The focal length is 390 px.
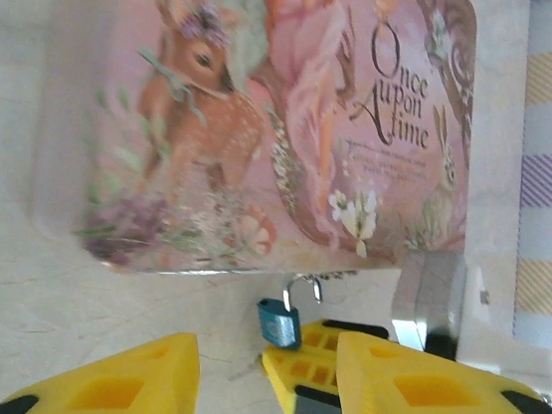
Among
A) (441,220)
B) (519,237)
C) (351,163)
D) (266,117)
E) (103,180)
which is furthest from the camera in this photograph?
(519,237)

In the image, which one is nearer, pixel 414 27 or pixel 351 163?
pixel 351 163

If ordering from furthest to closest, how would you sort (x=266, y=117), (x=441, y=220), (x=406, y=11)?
(x=441, y=220) > (x=406, y=11) > (x=266, y=117)

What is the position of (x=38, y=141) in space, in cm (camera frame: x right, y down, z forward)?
(-10.3, -2.8, 16.5)

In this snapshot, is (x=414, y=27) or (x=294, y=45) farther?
(x=414, y=27)

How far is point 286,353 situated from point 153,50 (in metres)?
0.177

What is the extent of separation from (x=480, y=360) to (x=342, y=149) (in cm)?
9.6

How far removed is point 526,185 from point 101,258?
0.747 metres

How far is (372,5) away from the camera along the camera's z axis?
0.185 m

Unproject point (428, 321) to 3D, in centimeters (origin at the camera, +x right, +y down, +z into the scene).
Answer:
(5.6, 4.2, 14.4)

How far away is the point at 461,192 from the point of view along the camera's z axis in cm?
25.9

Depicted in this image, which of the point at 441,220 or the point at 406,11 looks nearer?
the point at 406,11

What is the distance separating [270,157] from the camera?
0.144 metres

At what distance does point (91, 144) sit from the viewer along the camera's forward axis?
0.100 meters

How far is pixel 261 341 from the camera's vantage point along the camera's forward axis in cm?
25.6

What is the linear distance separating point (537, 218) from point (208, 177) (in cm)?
70.7

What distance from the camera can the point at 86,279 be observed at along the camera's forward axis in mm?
180

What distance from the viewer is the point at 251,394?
0.252 m

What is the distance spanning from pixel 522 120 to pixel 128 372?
0.712 m

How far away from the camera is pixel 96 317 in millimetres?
184

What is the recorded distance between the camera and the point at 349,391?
83 mm

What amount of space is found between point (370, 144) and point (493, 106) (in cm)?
44.3

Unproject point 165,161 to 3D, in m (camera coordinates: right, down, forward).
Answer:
(-0.033, -0.014, 0.115)
